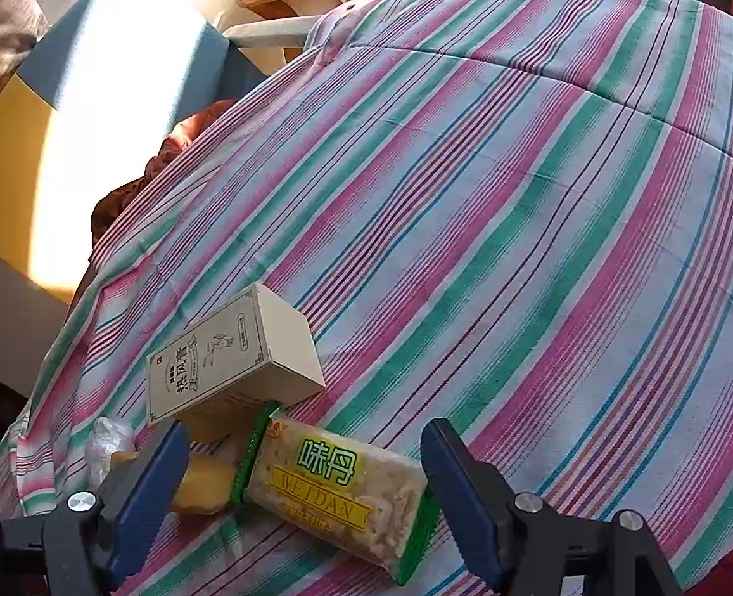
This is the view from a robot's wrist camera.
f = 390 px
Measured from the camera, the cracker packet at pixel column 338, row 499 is 157 mm away.
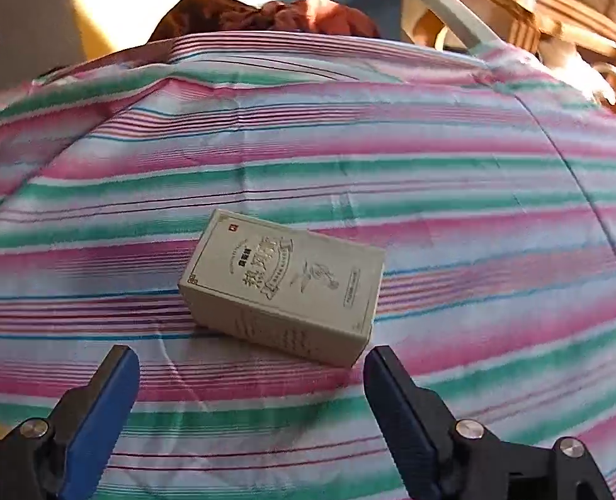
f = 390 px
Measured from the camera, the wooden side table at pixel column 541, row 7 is 613 mm away.
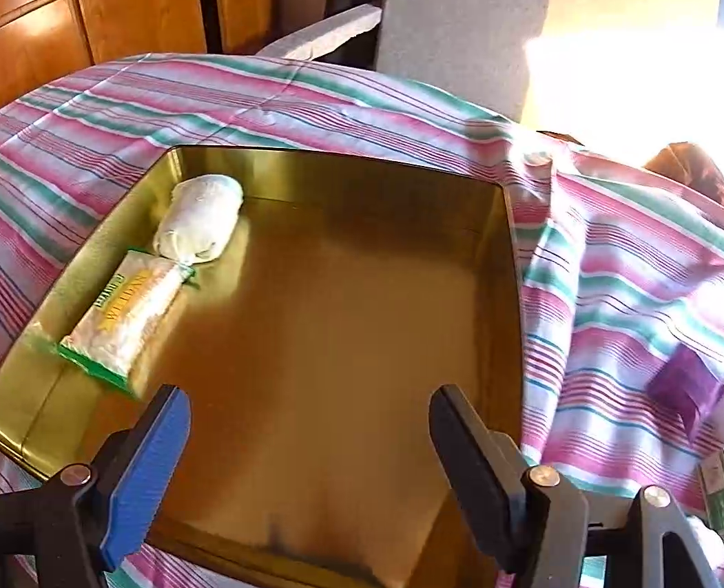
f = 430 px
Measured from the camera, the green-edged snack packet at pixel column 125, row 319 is 235 mm away.
